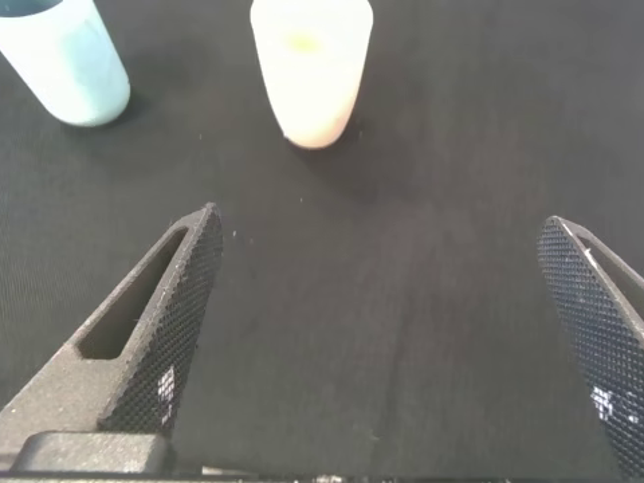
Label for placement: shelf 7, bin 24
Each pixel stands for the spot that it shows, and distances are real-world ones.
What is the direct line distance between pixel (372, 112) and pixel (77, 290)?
26.9cm

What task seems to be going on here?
Possibly picking up or moving cups

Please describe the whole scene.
Two textured gripper fingers reach in from the left and right sides over a dark, mostly bare surface. Near the top are two cup-like objects, one pale blue and one whitish. A few small light specks are scattered on the surface.

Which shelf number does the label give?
The label gives shelf 7.

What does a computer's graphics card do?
It processes and produces the images shown on the screen.

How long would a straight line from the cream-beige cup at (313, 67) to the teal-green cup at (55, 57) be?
17.1cm

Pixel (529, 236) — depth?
33.2cm

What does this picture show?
It shows an open gripper over a dark surface with a pale blue cup and a whitish cup near the top edge.

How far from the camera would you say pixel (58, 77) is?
30.9cm

